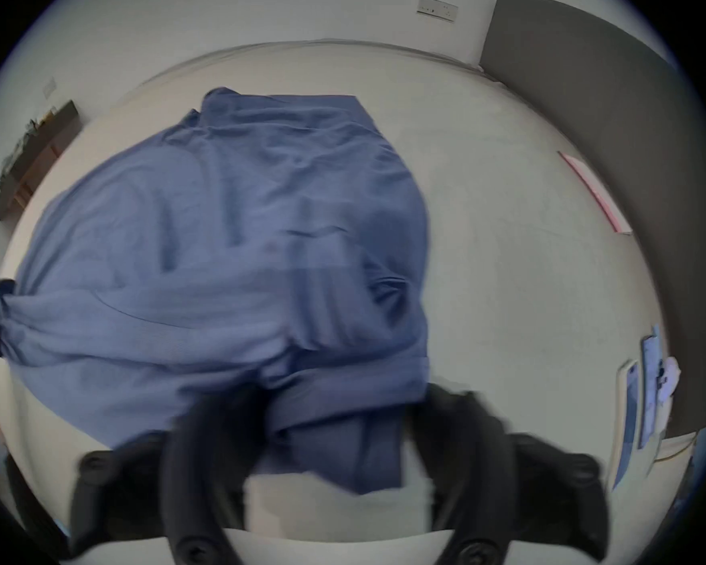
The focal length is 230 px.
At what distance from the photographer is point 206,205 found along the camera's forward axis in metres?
0.143

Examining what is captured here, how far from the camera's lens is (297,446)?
0.285ft

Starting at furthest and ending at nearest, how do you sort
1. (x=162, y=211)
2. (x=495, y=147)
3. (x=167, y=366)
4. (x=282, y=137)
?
(x=495, y=147), (x=282, y=137), (x=162, y=211), (x=167, y=366)

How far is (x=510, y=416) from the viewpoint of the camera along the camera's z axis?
0.105 meters

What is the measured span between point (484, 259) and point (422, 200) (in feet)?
0.211

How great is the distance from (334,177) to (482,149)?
7.94 inches

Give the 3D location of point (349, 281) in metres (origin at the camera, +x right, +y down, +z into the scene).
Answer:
(-0.001, 0.000, 0.114)

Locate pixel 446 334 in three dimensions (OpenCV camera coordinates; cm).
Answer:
(5.5, 3.0, 12.4)

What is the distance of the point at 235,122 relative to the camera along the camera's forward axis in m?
0.187

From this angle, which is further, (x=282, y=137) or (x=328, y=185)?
(x=282, y=137)

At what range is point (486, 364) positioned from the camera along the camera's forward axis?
0.388 feet

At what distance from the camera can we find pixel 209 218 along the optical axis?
13.8cm

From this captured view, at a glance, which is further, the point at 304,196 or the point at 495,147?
the point at 495,147

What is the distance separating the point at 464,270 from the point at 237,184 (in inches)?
7.05

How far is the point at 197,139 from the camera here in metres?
0.173

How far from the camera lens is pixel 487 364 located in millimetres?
118

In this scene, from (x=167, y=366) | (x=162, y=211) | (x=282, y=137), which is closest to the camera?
(x=167, y=366)

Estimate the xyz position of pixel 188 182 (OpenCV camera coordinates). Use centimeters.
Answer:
(-14.2, -8.9, 15.2)

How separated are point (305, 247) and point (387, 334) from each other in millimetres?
63

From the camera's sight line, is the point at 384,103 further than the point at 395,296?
Yes

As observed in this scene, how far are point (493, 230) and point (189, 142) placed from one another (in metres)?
0.308

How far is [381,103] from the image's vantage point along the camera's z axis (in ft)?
0.800

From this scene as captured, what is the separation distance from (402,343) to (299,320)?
0.054 m
